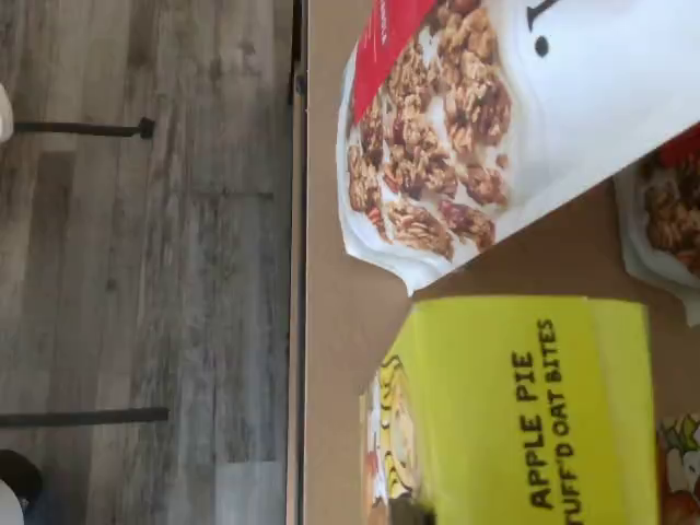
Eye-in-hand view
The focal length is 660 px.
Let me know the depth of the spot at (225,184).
1088 millimetres.
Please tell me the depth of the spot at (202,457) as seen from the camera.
947 millimetres.
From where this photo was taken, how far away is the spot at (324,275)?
292 millimetres.
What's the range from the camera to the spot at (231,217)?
1070 millimetres.
